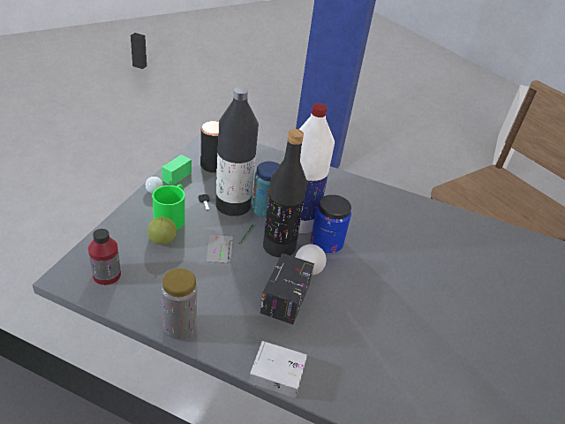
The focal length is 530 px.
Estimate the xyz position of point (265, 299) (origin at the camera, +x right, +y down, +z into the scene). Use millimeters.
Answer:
(-34, 169, 1024)

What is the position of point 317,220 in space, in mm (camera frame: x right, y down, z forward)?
(77, 18, 1171)

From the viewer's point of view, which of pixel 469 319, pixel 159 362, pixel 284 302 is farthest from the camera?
pixel 159 362

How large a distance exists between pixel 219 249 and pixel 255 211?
0.491ft

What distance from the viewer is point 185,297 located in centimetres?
91.4

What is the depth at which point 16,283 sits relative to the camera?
2087 mm

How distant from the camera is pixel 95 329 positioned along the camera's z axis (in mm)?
1965

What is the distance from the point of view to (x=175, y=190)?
3.997ft

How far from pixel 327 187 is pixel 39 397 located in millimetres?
1045

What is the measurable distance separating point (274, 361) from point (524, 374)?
1.575 feet

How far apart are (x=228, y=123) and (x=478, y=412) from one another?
734mm

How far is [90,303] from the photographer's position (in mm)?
1025

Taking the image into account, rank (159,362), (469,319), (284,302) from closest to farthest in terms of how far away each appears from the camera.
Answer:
(284,302) < (469,319) < (159,362)

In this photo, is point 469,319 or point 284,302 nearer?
point 284,302

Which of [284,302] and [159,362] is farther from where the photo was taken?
[159,362]

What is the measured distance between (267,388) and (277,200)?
0.370 metres

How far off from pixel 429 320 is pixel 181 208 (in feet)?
1.916

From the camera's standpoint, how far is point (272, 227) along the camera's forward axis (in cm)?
113.8

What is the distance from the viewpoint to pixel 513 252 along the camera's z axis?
128.8 cm

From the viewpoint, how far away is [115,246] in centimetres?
103.4

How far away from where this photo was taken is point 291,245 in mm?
1171

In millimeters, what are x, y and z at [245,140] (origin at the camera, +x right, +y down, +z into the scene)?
(-80, -154, 1144)
